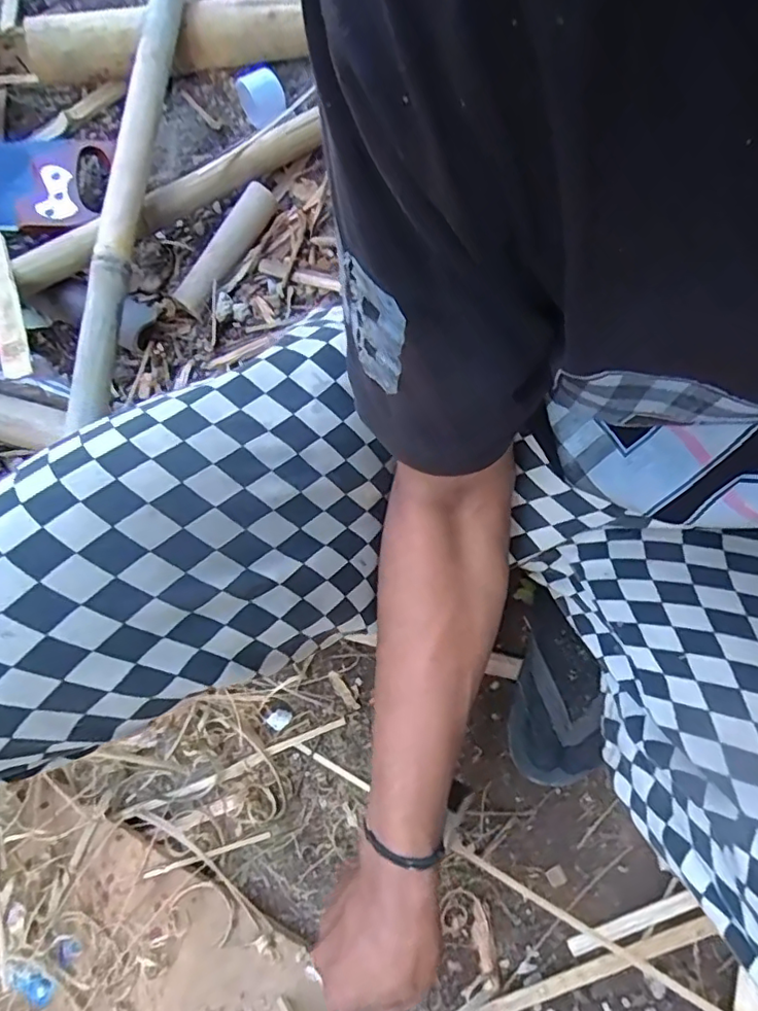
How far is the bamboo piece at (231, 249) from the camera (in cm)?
74.7
